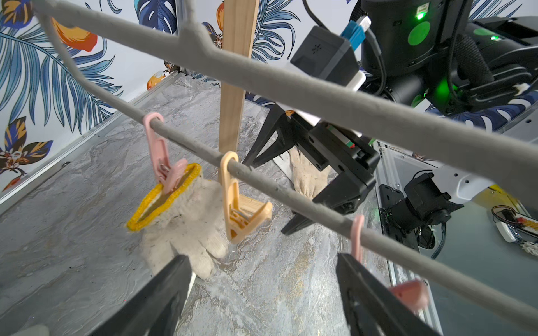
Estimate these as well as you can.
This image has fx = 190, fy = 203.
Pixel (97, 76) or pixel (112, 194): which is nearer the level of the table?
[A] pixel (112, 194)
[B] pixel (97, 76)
A
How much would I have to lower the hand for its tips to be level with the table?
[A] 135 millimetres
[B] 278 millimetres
B
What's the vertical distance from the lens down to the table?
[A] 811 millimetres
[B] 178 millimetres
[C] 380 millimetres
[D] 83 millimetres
C
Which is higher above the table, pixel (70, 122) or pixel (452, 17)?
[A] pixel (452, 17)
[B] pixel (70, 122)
A
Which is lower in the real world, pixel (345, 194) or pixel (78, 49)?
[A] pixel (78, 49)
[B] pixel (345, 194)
A
